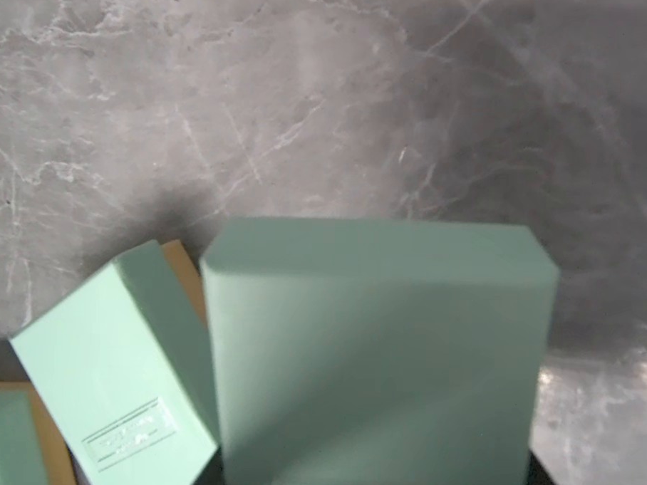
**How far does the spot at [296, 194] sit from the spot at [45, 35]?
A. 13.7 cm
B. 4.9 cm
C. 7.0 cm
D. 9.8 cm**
D

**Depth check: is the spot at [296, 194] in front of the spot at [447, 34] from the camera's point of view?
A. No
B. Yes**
A

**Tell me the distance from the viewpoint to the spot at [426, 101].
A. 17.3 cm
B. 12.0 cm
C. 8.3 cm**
B

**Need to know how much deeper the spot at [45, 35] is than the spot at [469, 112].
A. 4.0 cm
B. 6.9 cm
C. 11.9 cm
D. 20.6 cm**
A

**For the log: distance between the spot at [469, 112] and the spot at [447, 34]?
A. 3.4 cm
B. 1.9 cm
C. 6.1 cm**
B

